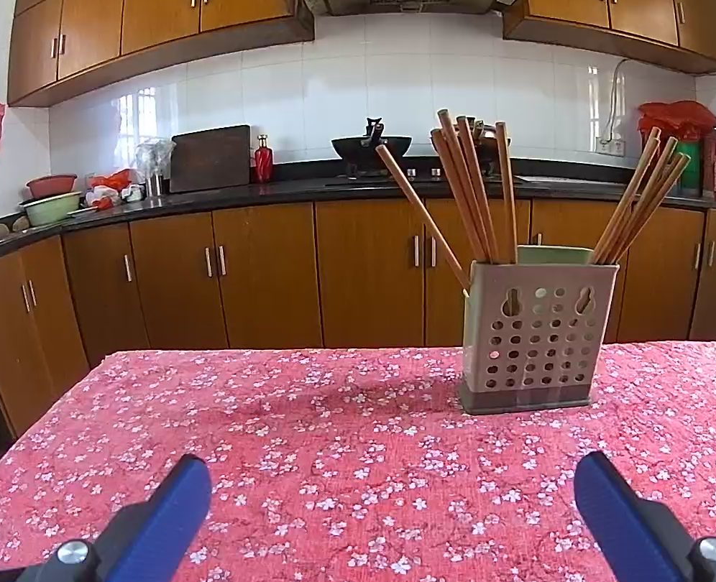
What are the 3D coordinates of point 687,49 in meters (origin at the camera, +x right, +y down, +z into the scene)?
(1.380, -1.113, 1.308)

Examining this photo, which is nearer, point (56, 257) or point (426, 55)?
point (56, 257)

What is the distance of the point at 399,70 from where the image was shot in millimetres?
1808

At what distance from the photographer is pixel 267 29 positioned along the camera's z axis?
156.6 cm

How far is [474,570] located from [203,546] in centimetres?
16.7

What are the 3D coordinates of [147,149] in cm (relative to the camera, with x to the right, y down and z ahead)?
(-101.4, -69.4, 187.9)

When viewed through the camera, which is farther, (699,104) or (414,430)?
(699,104)

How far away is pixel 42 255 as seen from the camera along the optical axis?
1.447 metres

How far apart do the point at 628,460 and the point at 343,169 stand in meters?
1.811

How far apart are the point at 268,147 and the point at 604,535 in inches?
81.05

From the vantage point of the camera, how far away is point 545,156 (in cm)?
185.7

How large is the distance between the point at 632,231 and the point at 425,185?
3.816 ft

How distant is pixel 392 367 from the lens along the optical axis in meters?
0.464

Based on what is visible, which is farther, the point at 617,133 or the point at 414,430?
the point at 617,133

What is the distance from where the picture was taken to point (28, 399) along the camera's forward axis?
1302mm

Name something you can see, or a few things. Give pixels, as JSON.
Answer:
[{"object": "wok", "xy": [372, 145]}]

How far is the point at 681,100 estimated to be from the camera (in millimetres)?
1610

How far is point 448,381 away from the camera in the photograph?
16.80 inches
